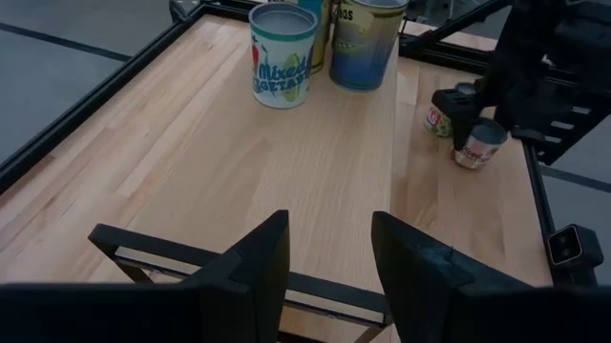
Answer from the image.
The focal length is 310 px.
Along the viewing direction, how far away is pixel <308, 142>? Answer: Around 30.8 cm
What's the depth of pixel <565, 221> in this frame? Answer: Around 147.5 cm
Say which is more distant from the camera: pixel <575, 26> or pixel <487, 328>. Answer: Pixel <575, 26>
